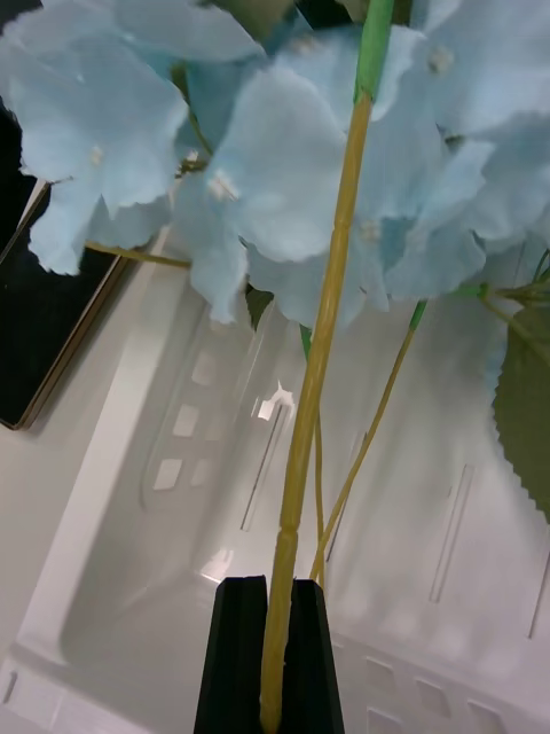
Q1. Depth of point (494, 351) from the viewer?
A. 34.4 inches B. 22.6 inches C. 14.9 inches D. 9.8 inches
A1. D

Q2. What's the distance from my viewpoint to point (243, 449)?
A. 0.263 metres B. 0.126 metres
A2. A

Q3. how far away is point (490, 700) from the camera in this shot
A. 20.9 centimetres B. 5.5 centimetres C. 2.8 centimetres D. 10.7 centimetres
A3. A

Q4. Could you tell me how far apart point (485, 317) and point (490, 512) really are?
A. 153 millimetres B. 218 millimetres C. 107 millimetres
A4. C

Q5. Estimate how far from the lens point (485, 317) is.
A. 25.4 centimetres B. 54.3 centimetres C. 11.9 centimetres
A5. A

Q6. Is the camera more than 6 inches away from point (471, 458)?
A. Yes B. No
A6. A

